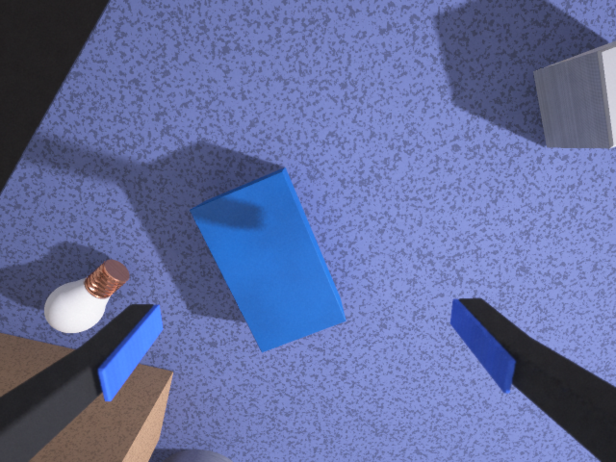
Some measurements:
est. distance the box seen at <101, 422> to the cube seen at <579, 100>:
29.2 cm
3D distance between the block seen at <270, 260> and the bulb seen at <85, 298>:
10.8 cm
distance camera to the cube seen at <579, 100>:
16.2 cm
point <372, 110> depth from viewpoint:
18.9 cm
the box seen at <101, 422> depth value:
17.9 cm
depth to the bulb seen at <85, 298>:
18.8 cm
